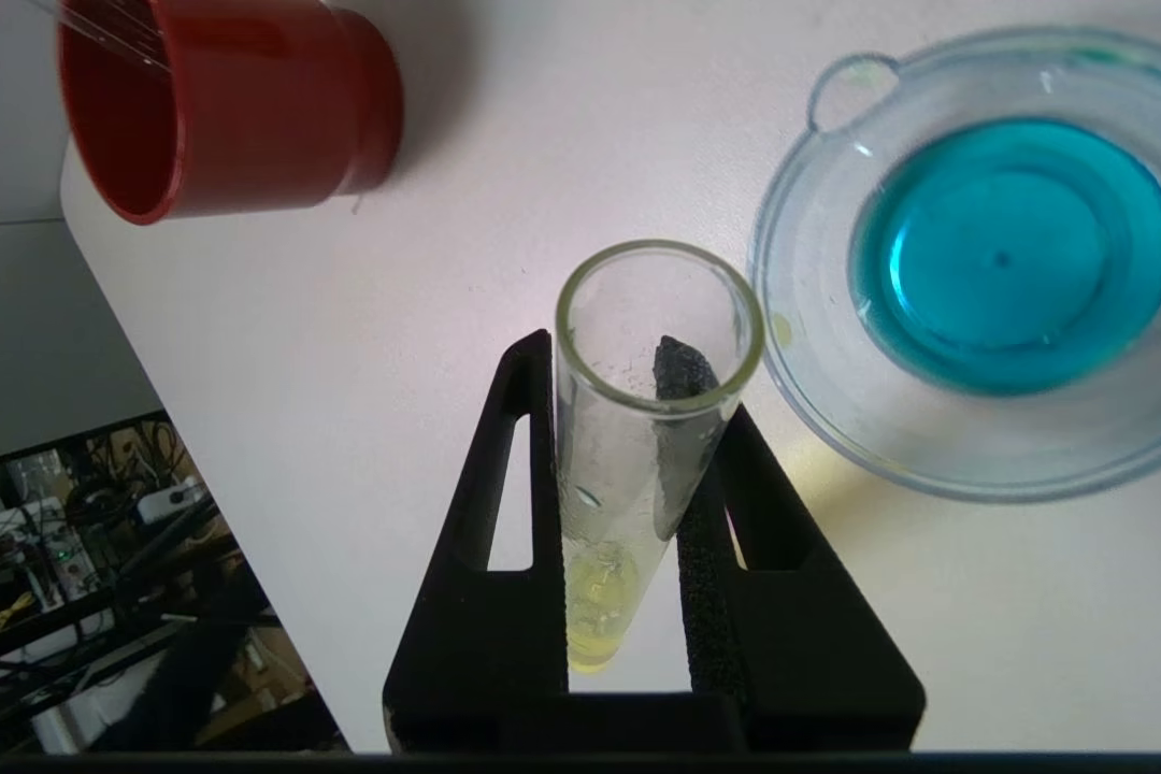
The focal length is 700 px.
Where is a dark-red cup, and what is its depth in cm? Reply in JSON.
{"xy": [256, 130], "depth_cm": 21.5}
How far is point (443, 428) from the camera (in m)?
0.30
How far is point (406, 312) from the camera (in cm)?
29.8
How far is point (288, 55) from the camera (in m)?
0.22
